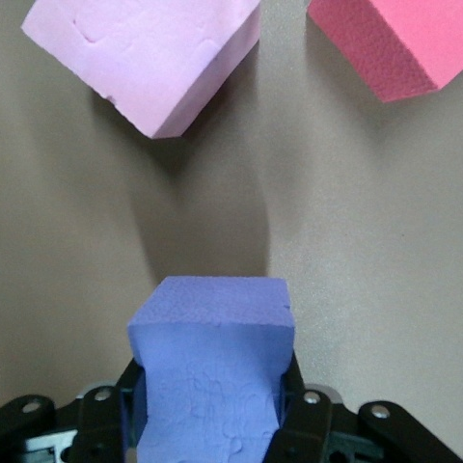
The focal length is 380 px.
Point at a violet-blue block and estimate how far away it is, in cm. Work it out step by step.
Location: (210, 337)
Edge pixels: (145, 369), (285, 369)
Apparent size = 285 - 145 = 140 px
True size ≈ 5.0 cm
Distance from the camera = focal length * true size / apparent size = 380 * 5.0 / 140 = 13.6 cm
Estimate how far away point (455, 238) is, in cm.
20.7
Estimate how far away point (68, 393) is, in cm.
24.5
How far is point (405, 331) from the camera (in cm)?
22.3
